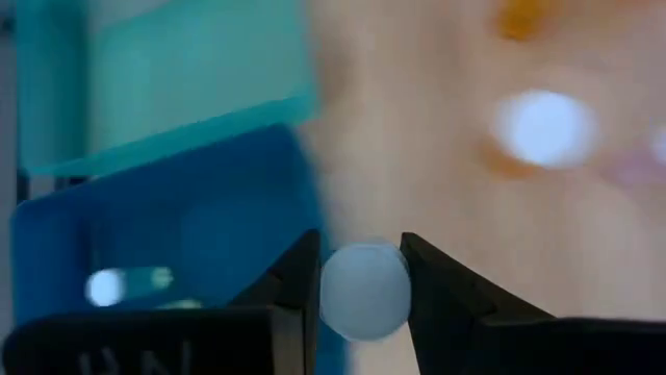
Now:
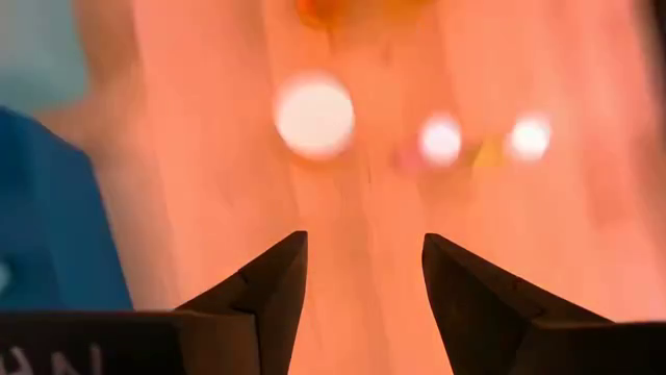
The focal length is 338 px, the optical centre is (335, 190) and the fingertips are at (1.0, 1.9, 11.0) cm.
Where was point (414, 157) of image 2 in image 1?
[632, 170]
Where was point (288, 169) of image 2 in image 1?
[491, 174]
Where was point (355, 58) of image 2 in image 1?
[559, 69]
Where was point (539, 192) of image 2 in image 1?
out of view
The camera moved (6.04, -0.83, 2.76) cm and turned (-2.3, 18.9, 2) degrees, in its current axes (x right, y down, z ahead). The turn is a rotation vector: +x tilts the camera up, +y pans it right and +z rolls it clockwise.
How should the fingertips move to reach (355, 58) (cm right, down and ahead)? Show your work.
Same point in image 1: (559, 69)
Lens distortion: small
With the camera's turn undone = (559, 69) rotated by (2.3, -18.9, -2) degrees = (421, 66)
Disparity in x = 421 - 355 = 66 px
Pixels from centre = 421 - 335 = 86 px
Depth = (focal length * move right - pixels from centre * move ahead) / disparity = (338 * 6.04 - 86 * 2.76) / 66 = (2041.52 - 237.36) / 66 = 1804.16 / 66 = 27.3 cm
Right of the camera = (x - centre x) * depth / focal length = (355 - 335) * 27.3 / 338 = 1.6 cm
Down from the camera = (y - centre y) * depth / focal length = (58 - 190) * 27.3 / 338 = -10.7 cm
From the fingertips = (right, down, depth) - fingertips = (1.6, -10.7, 27.3) - (1.0, 1.9, 11.0) = (0.6, -12.6, 16.3) cm
If I closed now, would that point be between the fingertips? no
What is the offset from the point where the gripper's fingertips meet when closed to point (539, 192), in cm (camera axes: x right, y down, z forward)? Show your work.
Same point in image 1: out of view, so can't triangulate
Estimated depth: about 27.0 cm
Right of the camera = (x - centre x) * depth / focal length = (539 - 335) * 27.0 / 338 = 16.3 cm
Down from the camera = (y - centre y) * depth / focal length = (192 - 190) * 27.0 / 338 = 0.2 cm
From the fingertips = (right, down, depth) - fingertips = (16.3, 0.2, 27.0) - (1.0, 1.9, 11.0) = (15.3, -1.7, 16.0) cm
If I closed now, would that point be between the fingertips? no
